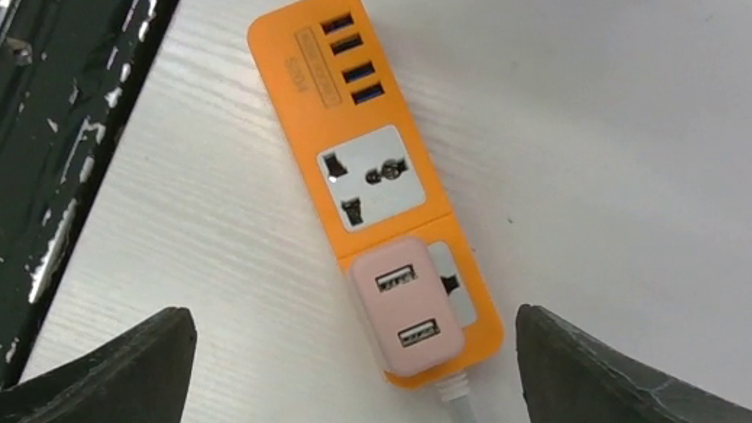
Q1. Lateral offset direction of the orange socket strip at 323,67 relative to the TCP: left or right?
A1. In this image, the orange socket strip at 323,67 sits on the gripper's left.

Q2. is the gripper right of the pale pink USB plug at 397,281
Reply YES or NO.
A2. NO.

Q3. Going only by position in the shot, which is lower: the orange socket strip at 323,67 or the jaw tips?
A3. The jaw tips are lower in the shot.

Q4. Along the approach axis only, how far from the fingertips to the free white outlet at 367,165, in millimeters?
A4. The along-axis distance from the fingertips to the free white outlet at 367,165 works out to 96 millimeters.

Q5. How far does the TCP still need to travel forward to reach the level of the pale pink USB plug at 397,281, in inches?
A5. The pale pink USB plug at 397,281 lies ahead of the gripper tips, along the gripper axis, by 1.3 inches.

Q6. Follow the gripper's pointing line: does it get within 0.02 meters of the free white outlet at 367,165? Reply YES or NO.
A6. NO.

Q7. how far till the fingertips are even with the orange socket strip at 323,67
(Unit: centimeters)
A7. Moving straight along its axis, the tool tip reaches the level of the orange socket strip at 323,67 after 12.9 centimeters.

